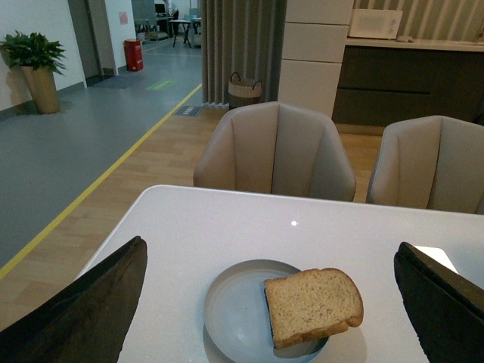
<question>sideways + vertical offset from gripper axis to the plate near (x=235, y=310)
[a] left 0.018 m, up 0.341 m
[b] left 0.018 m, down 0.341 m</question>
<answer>[b] left 0.018 m, down 0.341 m</answer>
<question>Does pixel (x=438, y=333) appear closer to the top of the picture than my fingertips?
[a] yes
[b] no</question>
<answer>[b] no</answer>
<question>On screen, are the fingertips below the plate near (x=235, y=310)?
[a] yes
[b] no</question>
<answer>[b] no</answer>
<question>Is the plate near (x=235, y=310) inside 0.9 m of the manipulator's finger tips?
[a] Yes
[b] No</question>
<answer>[a] Yes</answer>
